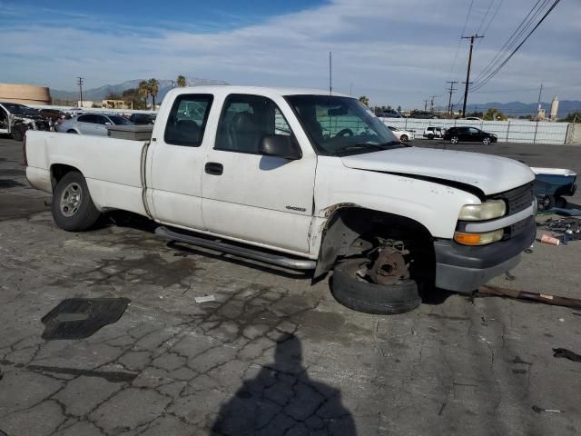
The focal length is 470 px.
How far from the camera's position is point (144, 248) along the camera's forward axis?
19.6 ft

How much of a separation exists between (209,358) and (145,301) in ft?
4.11

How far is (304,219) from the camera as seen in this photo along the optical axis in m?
4.23

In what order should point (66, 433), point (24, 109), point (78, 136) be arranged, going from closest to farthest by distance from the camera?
point (66, 433), point (78, 136), point (24, 109)

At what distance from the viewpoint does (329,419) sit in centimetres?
283

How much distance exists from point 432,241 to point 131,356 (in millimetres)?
2451

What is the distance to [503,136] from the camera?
46.9 m

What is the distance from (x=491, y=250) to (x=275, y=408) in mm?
2020

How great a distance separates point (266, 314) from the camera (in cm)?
421

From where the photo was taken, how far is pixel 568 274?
215 inches

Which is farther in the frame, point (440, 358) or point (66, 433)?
point (440, 358)

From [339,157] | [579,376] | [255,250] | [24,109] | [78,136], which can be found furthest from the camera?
[24,109]

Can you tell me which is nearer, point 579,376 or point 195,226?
point 579,376

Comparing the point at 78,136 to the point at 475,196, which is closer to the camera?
the point at 475,196

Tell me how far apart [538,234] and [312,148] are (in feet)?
15.8

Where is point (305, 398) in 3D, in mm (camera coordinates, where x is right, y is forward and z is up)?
(96, 3027, -1150)

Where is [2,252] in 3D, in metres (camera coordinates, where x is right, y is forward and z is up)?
(-3.45, 5.69, -0.42)

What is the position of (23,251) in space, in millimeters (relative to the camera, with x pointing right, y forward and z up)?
(-3246, 5762, -402)

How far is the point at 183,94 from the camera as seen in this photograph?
5113 mm

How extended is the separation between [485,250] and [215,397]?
2.24 metres

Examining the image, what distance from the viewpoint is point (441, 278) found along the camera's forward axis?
3682mm

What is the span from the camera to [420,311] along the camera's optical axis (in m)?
4.39

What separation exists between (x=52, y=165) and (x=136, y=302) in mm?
3050
